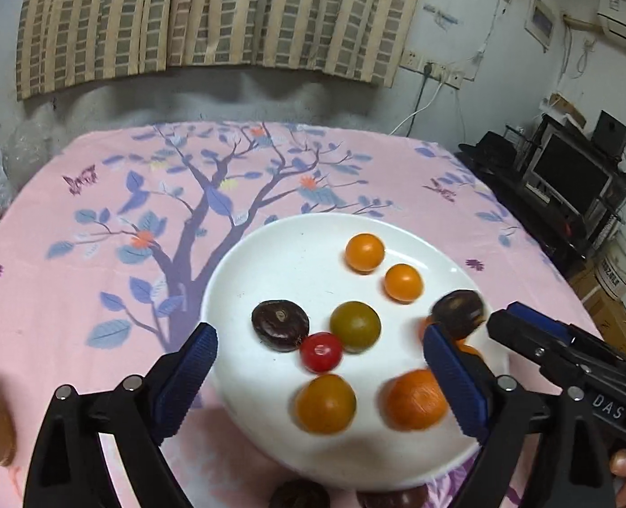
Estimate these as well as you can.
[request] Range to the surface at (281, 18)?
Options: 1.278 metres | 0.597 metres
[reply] 0.597 metres
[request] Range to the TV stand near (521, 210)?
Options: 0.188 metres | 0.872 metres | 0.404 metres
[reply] 0.872 metres
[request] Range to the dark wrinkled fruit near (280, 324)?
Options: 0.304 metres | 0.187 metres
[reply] 0.187 metres
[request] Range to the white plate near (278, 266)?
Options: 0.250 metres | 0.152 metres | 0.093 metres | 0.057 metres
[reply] 0.250 metres
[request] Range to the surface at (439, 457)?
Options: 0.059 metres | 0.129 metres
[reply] 0.129 metres
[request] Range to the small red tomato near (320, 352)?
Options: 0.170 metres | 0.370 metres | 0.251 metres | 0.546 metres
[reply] 0.170 metres
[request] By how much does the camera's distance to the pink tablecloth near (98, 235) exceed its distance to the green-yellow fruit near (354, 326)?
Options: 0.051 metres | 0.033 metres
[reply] 0.051 metres
